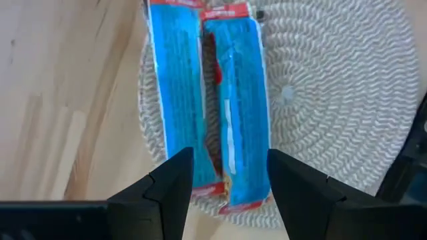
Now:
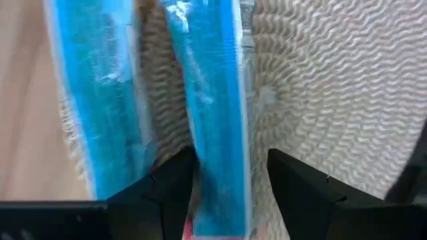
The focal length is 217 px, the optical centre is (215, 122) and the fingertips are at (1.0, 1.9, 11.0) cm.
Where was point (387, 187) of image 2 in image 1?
[383, 172]
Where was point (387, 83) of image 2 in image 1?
[382, 88]
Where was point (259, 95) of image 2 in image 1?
[281, 92]
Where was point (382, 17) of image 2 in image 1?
[378, 36]
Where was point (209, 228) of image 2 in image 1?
[239, 198]
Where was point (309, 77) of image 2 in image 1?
[319, 80]
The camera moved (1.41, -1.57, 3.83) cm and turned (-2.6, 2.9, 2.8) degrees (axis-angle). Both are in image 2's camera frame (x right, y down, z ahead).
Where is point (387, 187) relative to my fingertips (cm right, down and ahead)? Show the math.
Same point in image 1: (383, 172)
Lens distortion: small
Corrected for the turn = (383, 172) rotated by (2.6, -2.9, -2.8) degrees = (367, 153)
Shift in y = 153 - 187 = -34 px
Pixels from centre = 153 - 122 = 31 px
Depth = (focal length * move down - pixels from centre * move ahead) / shift = (217 * (-1.57) - 31 * 3.83) / (-34) = (-340.69 - 118.73) / (-34) = -459.42 / (-34) = 13.5 cm
Right of the camera: about 10.9 cm
Down from the camera: about 4.1 cm
From the fingertips = (right, down, depth) - fingertips = (10.9, 4.1, 13.5) - (1.0, 1.9, 11.0) = (9.9, 2.2, 2.5) cm
Is that point where the fingertips would close? no
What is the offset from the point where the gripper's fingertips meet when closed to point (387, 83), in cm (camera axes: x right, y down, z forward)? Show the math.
Same point in image 1: (382, 88)
Lens distortion: small
Corrected for the turn = (382, 88) rotated by (2.6, -2.9, -2.8) degrees = (365, 72)
Shift in x = 365 - 387 = -22 px
Pixels from centre = 365 - 215 = 150 px
Depth = (focal length * move right - pixels from centre * move ahead) / shift = (217 * 1.41 - 150 * 3.83) / (-22) = (305.97 - 574.5) / (-22) = -268.53 / (-22) = 12.2 cm
Right of the camera: about 9.9 cm
Down from the camera: about -2.2 cm
From the fingertips = (right, down, depth) - fingertips = (9.9, -2.2, 12.2) - (1.0, 1.9, 11.0) = (8.9, -4.1, 1.2) cm
Is that point where the fingertips would close? no
